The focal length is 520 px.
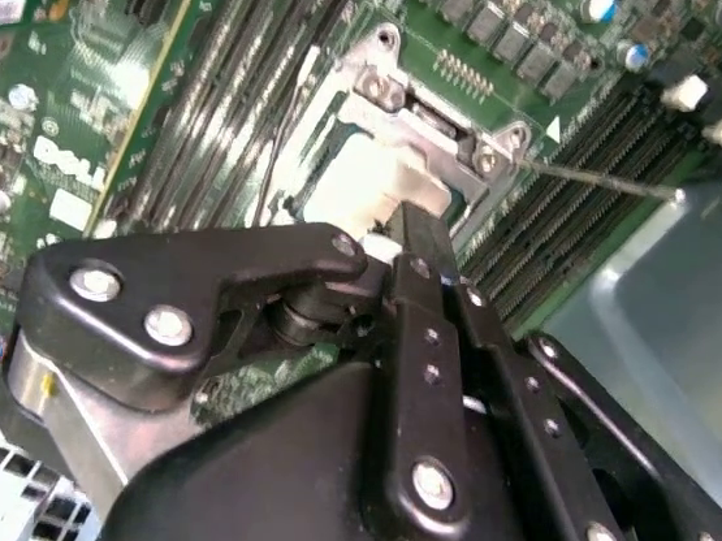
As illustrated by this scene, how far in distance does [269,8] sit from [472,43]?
0.07 m

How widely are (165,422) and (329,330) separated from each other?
1.85 inches

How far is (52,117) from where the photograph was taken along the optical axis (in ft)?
0.59

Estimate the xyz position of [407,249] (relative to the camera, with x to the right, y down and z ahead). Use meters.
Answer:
(0.013, -0.006, 0.139)

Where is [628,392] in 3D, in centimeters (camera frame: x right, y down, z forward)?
(8.8, 4.0, 16.5)

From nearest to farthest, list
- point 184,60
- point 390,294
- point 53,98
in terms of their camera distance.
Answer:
point 390,294, point 184,60, point 53,98

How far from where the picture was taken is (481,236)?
7.79 inches

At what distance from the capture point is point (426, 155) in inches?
6.96

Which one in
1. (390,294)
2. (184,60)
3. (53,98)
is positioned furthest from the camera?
(53,98)

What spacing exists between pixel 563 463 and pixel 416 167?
0.400 feet

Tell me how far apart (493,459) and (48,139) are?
0.18m

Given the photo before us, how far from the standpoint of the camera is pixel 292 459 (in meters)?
0.06

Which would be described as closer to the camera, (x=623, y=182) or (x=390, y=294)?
(x=390, y=294)

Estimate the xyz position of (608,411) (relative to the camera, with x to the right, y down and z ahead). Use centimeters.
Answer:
(5.2, 3.0, 10.6)

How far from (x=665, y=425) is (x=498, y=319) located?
0.237ft

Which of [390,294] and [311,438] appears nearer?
[311,438]

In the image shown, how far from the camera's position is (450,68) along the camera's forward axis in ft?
0.55

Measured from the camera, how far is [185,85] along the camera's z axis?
0.17 m

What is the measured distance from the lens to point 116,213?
184mm

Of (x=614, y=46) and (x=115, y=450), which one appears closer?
(x=115, y=450)

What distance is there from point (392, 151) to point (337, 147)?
0.062 ft

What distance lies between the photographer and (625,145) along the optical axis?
17.8 centimetres

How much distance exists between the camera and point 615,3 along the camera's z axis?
0.16 metres
